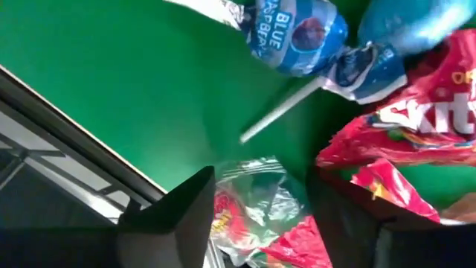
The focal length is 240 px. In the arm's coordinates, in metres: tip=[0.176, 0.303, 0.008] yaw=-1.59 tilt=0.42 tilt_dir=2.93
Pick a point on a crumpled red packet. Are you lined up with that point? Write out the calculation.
Crumpled red packet: pixel (256, 205)
Going straight down, the gripper lands at: (265, 171)
Offset right in the picture ≈ -0.003 m
Offset up in the picture ≈ -0.012 m
Picture right, in the arm's axes = (cos(yaw), sin(yaw)) = (cos(-1.59), sin(-1.59)) = (-0.019, -1.000)
Picture up, in the arm's axes = (-sin(yaw), cos(yaw)) = (1.000, -0.019)
Move = offset right × picture right + offset up × picture up = -0.003 × (-0.019, -1.000) + (-0.012) × (1.000, -0.019) = (-0.012, 0.003) m
New position = tip + move = (0.176, 0.303) + (-0.012, 0.003) = (0.164, 0.306) m
Distance to move = √((-0.012)² + 0.003²) = 0.012 m
Lined up (within 0.02 m)? 0.012 < 0.02, so yes
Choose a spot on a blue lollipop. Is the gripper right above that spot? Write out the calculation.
Blue lollipop: pixel (298, 33)
Going straight down, the gripper lands at: (265, 171)
Offset right in the picture ≈ 0.005 m
Offset up in the picture ≈ 0.065 m
Picture right, in the arm's axes = (cos(yaw), sin(yaw)) = (cos(-1.59), sin(-1.59)) = (-0.019, -1.000)
Picture up, in the arm's axes = (-sin(yaw), cos(yaw)) = (1.000, -0.019)
Move = offset right × picture right + offset up × picture up = 0.005 × (-0.019, -1.000) + 0.065 × (1.000, -0.019) = (0.065, -0.006) m
New position = tip + move = (0.176, 0.303) + (0.065, -0.006) = (0.241, 0.297) m
Distance to move = √(0.065² + (-0.006)²) = 0.065 m
Lined up (within 0.02 m)? 0.065 ≥ 0.02, so no
